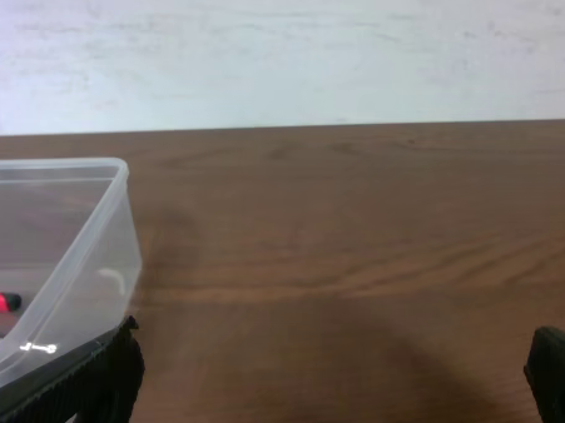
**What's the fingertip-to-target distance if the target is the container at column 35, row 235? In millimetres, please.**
approx. 344 millimetres

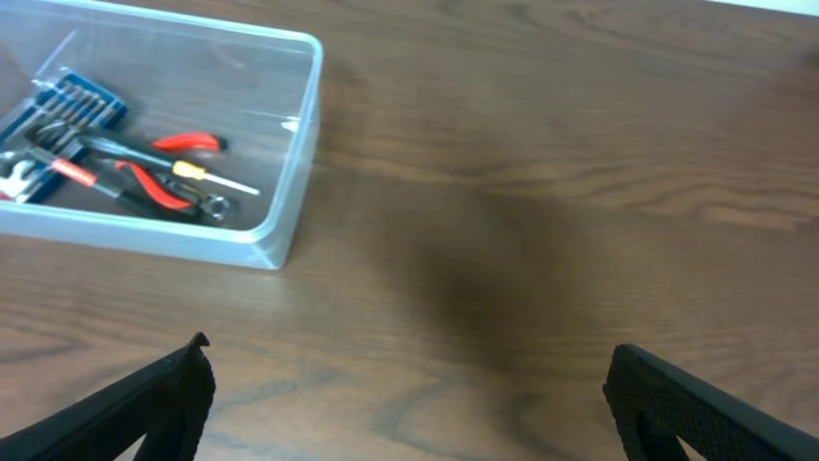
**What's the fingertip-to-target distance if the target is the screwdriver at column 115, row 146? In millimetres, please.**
approx. 378 millimetres

